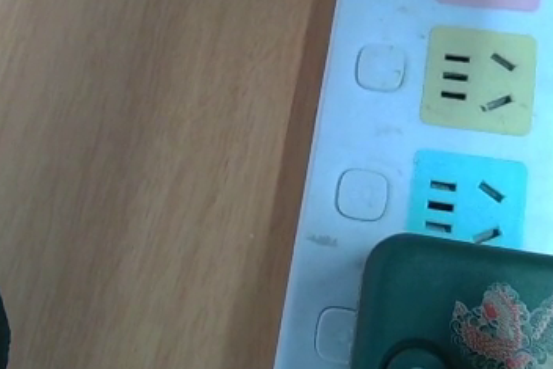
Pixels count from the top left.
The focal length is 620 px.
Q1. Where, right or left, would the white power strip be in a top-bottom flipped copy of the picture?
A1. Right

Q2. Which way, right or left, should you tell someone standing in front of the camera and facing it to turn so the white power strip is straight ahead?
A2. Left

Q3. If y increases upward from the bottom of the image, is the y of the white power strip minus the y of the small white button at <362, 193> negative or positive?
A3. Positive

